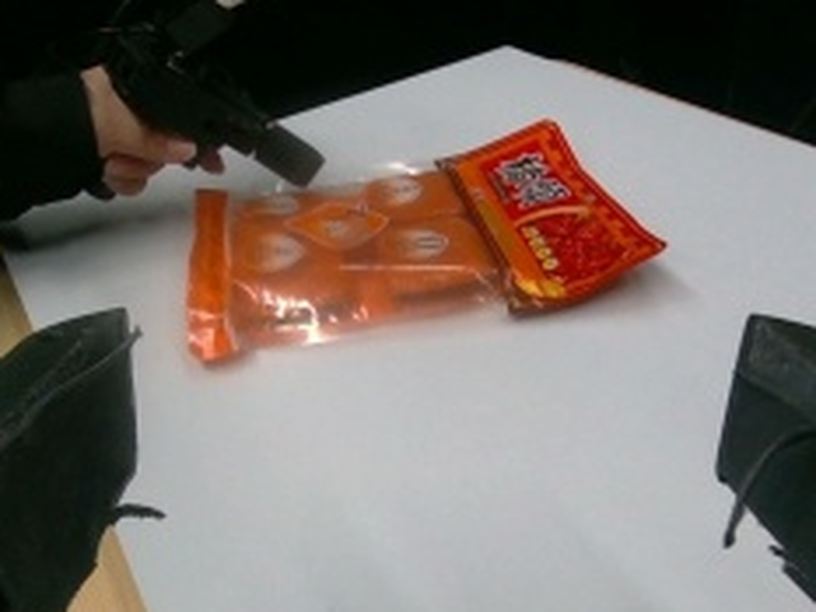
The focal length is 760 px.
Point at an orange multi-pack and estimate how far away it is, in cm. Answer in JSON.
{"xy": [323, 260], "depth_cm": 41.9}
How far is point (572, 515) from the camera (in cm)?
29.7
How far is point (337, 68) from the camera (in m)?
1.36
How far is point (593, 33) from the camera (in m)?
1.56
